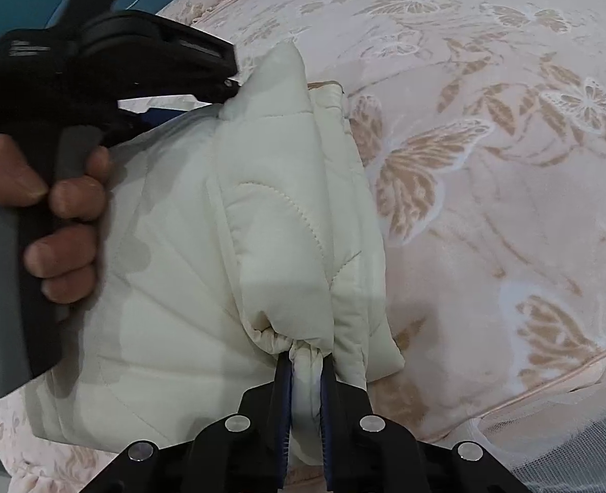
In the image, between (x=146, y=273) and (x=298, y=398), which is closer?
(x=298, y=398)

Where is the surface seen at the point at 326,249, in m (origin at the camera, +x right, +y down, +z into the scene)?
(0.009, 0.001, 0.122)

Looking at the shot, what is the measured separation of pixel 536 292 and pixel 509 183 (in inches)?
2.45

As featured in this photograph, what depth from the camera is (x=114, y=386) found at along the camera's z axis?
0.120 metres

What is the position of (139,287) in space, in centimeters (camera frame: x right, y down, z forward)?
(-7.7, 1.7, 13.3)

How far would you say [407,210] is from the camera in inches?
6.57

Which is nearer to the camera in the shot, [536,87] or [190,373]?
[190,373]

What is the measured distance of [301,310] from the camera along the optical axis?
0.360 feet

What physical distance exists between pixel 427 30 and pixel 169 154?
29.3 centimetres

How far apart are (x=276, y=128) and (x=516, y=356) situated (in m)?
0.149

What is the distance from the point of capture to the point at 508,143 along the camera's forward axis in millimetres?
155

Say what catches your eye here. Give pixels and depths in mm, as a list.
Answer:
- jacket [185,269]: 133 mm
- gathered sleeve cuff [304,359]: 107 mm

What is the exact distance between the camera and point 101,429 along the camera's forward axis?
115 mm

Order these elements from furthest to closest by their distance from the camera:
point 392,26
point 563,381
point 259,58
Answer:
point 259,58 > point 392,26 > point 563,381

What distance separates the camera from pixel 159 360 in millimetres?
124

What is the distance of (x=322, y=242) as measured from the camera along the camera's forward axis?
0.121 m

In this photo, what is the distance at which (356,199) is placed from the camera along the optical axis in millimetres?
147

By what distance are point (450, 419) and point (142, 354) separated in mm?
141
